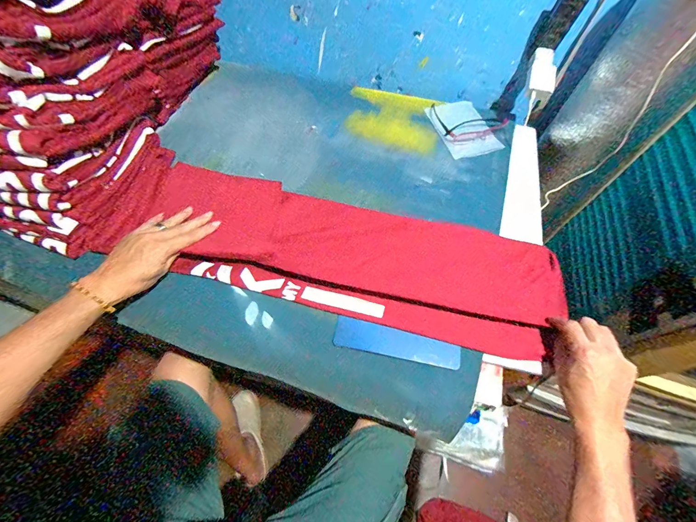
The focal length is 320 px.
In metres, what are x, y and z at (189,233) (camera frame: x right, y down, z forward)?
(-0.252, -0.044, 0.508)

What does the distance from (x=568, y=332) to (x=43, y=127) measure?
75.3cm

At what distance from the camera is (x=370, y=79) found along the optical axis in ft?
2.675

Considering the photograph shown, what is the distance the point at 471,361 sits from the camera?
0.463 metres

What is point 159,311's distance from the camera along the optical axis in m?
0.510

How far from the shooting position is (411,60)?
29.85 inches

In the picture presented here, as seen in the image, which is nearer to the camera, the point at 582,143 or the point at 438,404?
the point at 438,404

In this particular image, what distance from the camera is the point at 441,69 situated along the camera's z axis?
2.504 feet

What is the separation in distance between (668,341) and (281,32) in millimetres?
981

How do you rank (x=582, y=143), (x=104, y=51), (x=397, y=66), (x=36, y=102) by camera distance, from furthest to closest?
1. (x=397, y=66)
2. (x=582, y=143)
3. (x=104, y=51)
4. (x=36, y=102)

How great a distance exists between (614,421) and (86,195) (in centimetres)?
79.9

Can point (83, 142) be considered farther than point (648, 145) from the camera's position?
No

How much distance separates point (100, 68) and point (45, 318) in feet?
1.204

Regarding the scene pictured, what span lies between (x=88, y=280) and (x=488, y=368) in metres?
0.573

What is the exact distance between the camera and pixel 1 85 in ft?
1.241

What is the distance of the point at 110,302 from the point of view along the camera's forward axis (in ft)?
1.428

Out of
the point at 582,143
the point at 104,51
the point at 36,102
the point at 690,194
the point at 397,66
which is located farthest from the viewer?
the point at 397,66

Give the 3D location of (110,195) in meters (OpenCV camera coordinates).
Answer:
(-0.401, -0.112, 0.540)

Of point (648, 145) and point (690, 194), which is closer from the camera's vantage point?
point (690, 194)

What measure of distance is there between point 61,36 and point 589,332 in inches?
30.74

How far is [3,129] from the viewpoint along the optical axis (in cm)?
41.5

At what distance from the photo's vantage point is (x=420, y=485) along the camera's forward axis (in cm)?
100.4

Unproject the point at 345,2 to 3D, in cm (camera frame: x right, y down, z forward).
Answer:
(-0.6, -56.7, 70.2)
